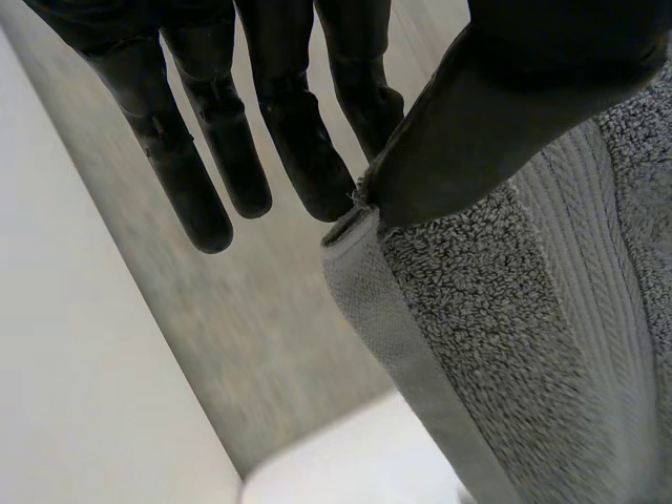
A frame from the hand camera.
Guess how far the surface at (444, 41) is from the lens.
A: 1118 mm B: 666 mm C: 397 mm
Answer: B
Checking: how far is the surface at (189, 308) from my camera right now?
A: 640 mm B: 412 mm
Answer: A
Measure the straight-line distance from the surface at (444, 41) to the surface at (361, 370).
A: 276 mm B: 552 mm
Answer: B
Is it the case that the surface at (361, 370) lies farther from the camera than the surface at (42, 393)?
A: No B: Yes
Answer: B
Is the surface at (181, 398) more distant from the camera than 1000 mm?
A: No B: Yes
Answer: A
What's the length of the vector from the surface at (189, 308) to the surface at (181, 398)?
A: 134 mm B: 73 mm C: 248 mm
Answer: A
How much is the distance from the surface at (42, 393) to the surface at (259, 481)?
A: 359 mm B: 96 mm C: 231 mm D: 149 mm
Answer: A
